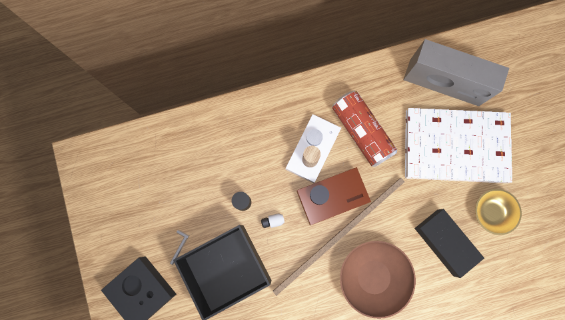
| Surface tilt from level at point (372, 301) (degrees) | 35 |
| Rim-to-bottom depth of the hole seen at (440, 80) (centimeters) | 0.7 |
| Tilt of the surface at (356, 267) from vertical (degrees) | 57 |
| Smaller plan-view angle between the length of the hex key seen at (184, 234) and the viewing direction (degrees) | 31 |
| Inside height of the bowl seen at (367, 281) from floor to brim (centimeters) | 3.3 |
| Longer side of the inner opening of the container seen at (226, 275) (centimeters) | 11.2 |
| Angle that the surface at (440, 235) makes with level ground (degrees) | 0 |
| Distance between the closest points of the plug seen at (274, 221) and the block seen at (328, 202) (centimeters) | 3.8 |
